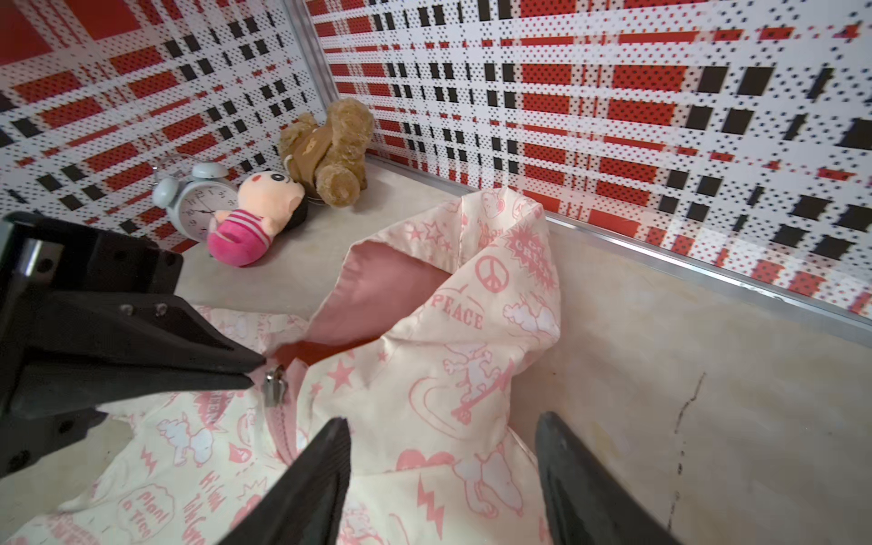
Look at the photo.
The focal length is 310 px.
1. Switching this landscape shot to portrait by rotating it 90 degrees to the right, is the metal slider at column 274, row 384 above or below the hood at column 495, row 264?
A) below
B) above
B
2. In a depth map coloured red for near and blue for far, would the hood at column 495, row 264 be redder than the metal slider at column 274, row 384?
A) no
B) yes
A
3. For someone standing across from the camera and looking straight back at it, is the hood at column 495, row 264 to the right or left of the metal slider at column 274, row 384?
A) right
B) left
B
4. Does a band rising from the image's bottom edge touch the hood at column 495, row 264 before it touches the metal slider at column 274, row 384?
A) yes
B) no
B
